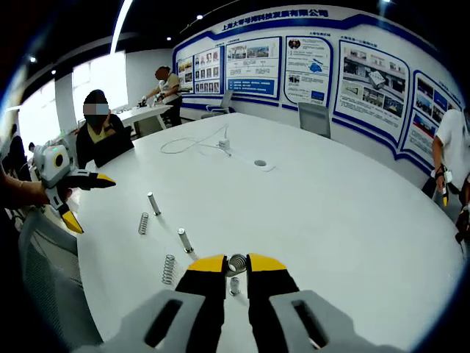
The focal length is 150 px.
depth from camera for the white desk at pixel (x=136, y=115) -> Its depth is about 168.3 cm.
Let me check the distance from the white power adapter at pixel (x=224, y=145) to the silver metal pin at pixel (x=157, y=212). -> Straight line: 35.0 cm.
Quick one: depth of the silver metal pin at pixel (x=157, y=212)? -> Maybe 30.6 cm.
